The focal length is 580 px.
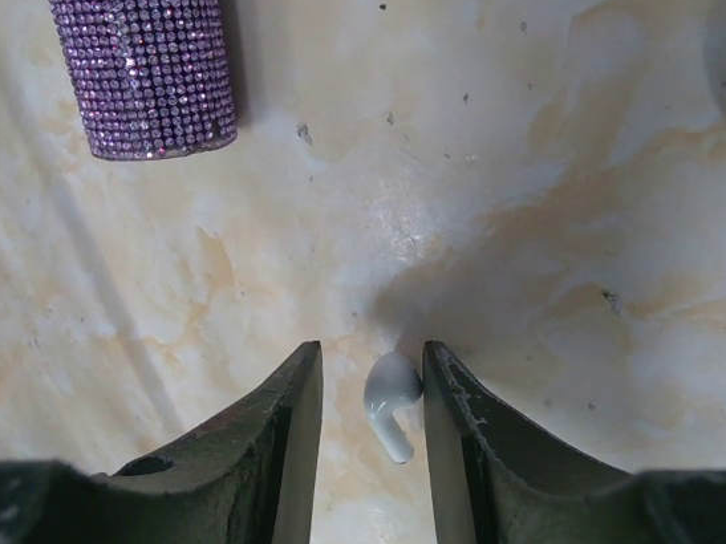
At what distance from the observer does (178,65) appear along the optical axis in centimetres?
13.0

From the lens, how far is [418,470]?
0.554 feet

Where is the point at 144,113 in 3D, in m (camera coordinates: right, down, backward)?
(-0.049, -0.036, -0.131)

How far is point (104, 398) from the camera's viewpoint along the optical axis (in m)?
0.255

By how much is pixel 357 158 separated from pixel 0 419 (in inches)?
11.60

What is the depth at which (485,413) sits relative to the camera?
95 millimetres

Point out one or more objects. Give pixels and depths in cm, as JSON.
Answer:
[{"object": "marbled counter", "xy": [570, 218], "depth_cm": 12.0}, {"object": "rhinestone-covered purple microphone", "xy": [138, 52], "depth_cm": 12.6}, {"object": "white earbud", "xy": [390, 401], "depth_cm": 15.4}]

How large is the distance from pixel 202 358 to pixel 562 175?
142 mm

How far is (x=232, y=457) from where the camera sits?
0.078 metres

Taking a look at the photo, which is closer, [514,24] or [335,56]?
[514,24]

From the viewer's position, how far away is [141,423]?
0.803 ft

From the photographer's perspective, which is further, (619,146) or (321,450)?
(321,450)

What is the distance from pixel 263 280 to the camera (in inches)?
6.90

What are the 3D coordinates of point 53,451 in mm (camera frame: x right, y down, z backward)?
(-160, 93, -303)

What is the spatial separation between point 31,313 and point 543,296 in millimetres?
232

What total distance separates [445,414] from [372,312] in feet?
0.191

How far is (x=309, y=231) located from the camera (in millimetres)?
159
